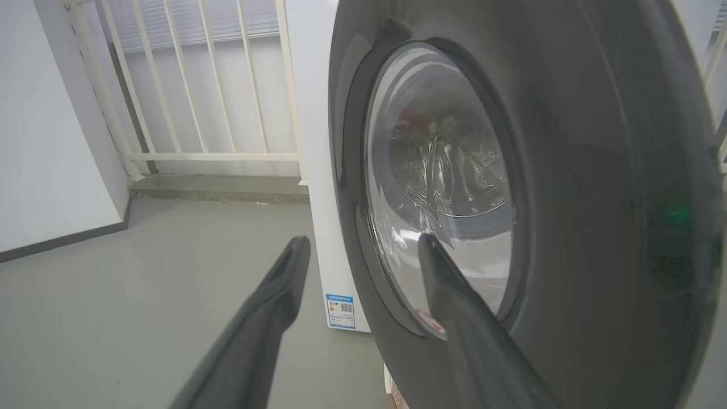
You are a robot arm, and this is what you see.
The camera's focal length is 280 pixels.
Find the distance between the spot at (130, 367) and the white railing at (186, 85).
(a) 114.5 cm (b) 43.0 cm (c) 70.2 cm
a

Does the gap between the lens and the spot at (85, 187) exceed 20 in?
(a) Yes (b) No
a

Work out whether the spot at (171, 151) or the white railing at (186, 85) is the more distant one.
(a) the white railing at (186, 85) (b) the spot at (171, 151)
b

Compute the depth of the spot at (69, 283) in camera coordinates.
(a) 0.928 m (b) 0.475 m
a

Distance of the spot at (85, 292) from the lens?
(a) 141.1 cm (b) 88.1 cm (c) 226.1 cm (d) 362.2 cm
b

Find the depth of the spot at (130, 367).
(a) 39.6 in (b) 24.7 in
b

